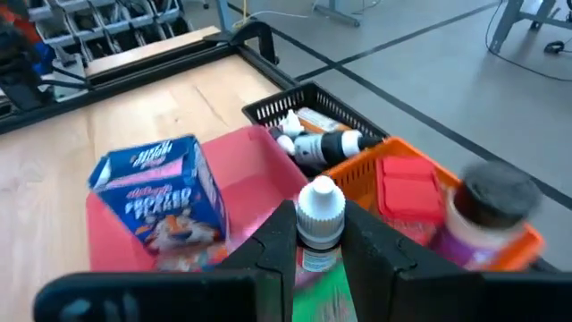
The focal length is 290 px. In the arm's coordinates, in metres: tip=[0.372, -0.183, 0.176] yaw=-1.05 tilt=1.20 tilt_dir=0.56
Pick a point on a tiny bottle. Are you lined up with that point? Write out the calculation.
Tiny bottle: pixel (320, 206)
Going straight down, the gripper lands at: (320, 281)
Offset right in the picture ≈ 0.001 m
Offset up in the picture ≈ -0.013 m (as if seen from straight overhead; perspective puts the point's pixel above the landing spot)
Picture right, in the arm's axes = (cos(yaw), sin(yaw)) = (cos(-1.05), sin(-1.05)) = (0.498, -0.867)
Picture up, in the arm's axes = (-sin(yaw), cos(yaw)) = (0.867, 0.498)
Move = offset right * picture right + offset up * picture up = 0.001 * (0.498, -0.867) + (-0.013) * (0.867, 0.498) = (-0.011, -0.007) m
Target = tip + move = (0.372, -0.183) + (-0.011, -0.007) = (0.361, -0.190) m
Length of the move = sqrt((-0.011)^2 + (-0.007)^2) = 0.013 m
Lined up (within 0.02 m)? 0.013 < 0.02, so yes
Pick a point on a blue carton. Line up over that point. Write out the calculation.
Blue carton: pixel (152, 182)
Going straight down, the gripper lands at: (320, 281)
Offset right in the picture ≈ -0.111 m
Offset up in the picture ≈ 0.073 m
Picture right, in the arm's axes = (cos(yaw), sin(yaw)) = (cos(-1.05), sin(-1.05)) = (0.498, -0.867)
Picture up, in the arm's axes = (-sin(yaw), cos(yaw)) = (0.867, 0.498)
Move = offset right * picture right + offset up * picture up = -0.111 * (0.498, -0.867) + 0.073 * (0.867, 0.498) = (0.008, 0.133) m
Target = tip + move = (0.372, -0.183) + (0.008, 0.133) = (0.380, -0.050) m
Length of the move = sqrt(0.008^2 + 0.133^2) = 0.133 m
Lined up before the move (within 0.02 m)? 0.133 >= 0.02, so no
